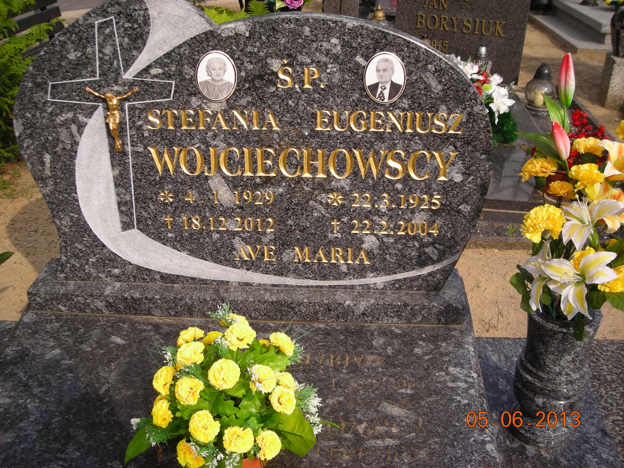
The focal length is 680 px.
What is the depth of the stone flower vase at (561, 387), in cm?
137.1
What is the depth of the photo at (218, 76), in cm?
130.8
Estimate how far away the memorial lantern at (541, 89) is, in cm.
334.0
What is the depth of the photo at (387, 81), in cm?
129.0
